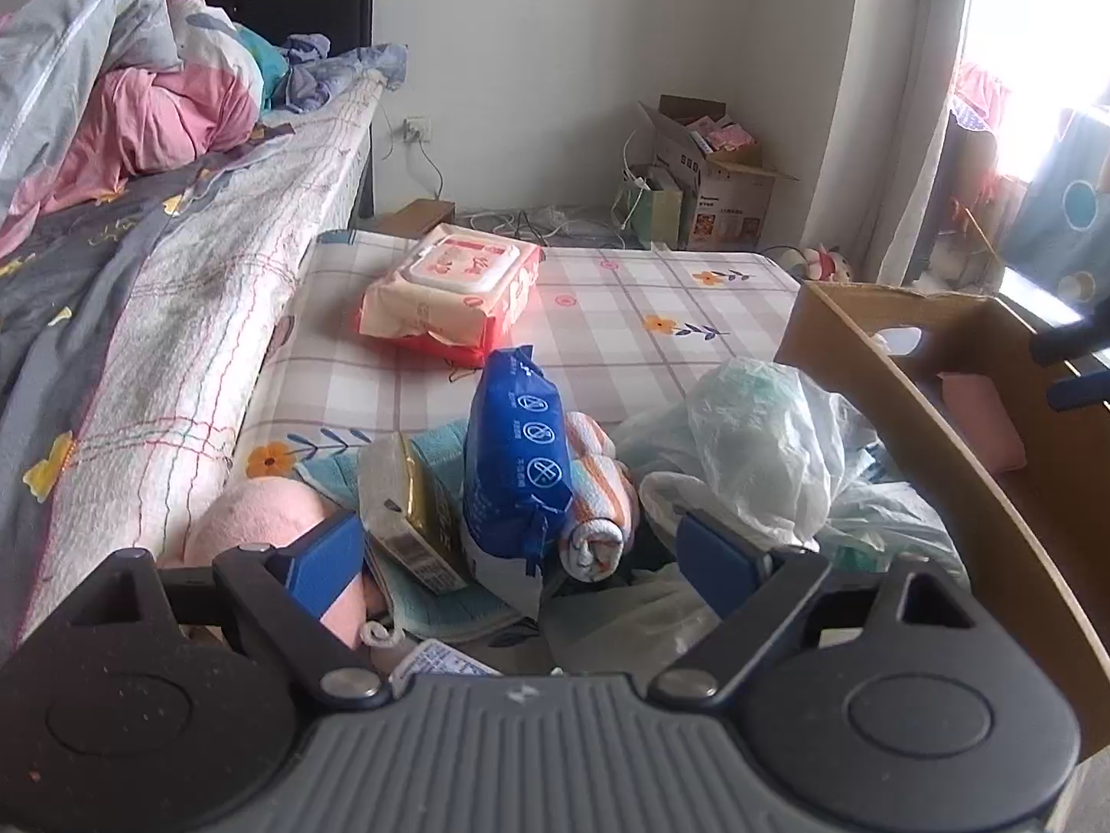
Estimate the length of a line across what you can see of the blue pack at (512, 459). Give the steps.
Real size: about 5.0 cm
Edges: (465, 458), (569, 461)
Size in the image = sqrt((569 - 465)^2 + (461 - 458)^2) = 104 px
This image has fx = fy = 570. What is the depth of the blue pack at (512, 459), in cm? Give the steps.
Distance = focal length * real size / size in the image = 570 * 5.0 / 104 = 27.4 cm
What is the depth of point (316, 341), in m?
0.45
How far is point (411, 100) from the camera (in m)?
1.71
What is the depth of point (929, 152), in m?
1.28
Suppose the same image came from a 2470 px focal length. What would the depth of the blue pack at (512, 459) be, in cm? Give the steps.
Distance = focal length * real size / size in the image = 2470 * 5.0 / 104 = 118.8 cm
